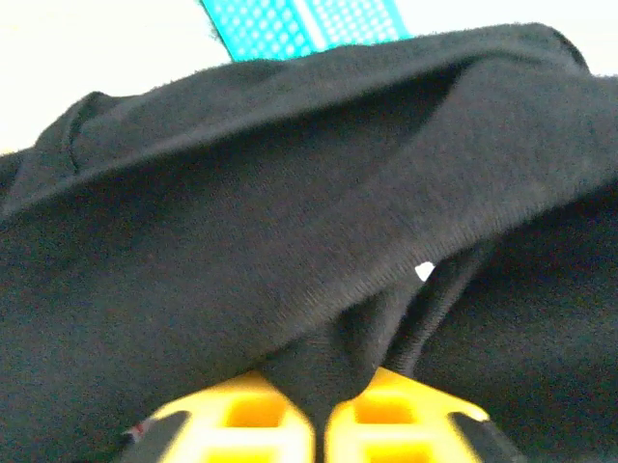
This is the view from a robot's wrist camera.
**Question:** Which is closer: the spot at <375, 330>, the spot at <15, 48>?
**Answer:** the spot at <375, 330>

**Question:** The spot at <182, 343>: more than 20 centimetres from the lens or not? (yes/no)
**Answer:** no

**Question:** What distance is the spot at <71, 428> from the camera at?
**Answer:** 7.3 centimetres

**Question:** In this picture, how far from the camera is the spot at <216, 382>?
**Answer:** 6.8 centimetres

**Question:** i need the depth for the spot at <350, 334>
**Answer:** 6.6 centimetres

